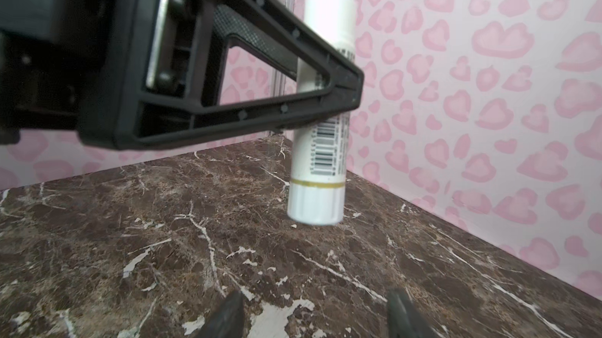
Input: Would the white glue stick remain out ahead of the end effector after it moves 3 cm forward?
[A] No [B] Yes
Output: [B] Yes
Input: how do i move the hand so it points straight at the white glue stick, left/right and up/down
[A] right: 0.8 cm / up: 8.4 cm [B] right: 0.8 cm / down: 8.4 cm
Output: [A] right: 0.8 cm / up: 8.4 cm
